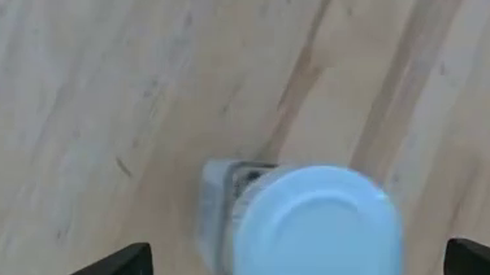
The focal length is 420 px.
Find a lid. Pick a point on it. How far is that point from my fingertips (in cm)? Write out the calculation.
Where the fingertips would meet: pixel (295, 254), depth ≈ 11.0 cm
Lid: pixel (319, 235), depth ≈ 10.3 cm
Forward = object depth − fingertip depth = 10.3 − 11.0 = -0.7 cm
Right of the fingertips ≈ 0.5 cm
Down from the fingertips ≈ -0.6 cm
Straight-line distance = √(forward² + right² + down²) = √((-0.7)² + 0.5² + (-0.6)²) = 1.0 cm
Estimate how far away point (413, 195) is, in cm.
23.1
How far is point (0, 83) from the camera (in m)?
0.179
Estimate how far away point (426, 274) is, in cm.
23.6
